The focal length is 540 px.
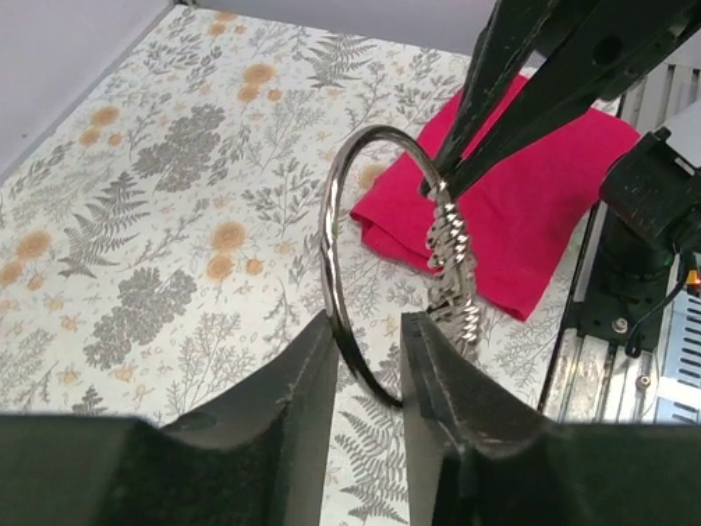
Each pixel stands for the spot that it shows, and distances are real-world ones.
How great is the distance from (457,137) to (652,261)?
15.08 inches

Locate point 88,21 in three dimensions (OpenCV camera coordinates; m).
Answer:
(-0.382, -0.352, 0.801)

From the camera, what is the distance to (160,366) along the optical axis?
545 millimetres

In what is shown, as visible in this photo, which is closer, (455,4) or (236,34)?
(455,4)

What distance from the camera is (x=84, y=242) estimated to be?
646mm

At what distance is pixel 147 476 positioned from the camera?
41 mm

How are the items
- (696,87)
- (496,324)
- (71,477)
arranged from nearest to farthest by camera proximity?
(71,477) < (496,324) < (696,87)

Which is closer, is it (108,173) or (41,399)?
(41,399)

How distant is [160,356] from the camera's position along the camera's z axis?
1.808 ft

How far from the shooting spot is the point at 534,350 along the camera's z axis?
0.50 metres

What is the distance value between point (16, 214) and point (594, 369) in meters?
0.69

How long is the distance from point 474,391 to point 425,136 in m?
0.58

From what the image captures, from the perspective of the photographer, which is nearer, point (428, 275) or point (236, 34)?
point (428, 275)

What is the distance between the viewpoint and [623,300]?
1.640 ft

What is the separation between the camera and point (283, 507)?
7.5cm

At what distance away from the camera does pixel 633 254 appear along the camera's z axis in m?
0.49

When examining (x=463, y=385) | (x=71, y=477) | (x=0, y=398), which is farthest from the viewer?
(x=0, y=398)

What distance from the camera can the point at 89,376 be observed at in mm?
551

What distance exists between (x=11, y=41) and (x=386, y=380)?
64.6 centimetres

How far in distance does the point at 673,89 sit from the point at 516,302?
14.88 inches

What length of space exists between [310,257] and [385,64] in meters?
0.32

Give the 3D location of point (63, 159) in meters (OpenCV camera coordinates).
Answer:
(-0.378, -0.136, 0.729)

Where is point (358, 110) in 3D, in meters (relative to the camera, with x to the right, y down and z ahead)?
(0.012, -0.197, 0.702)
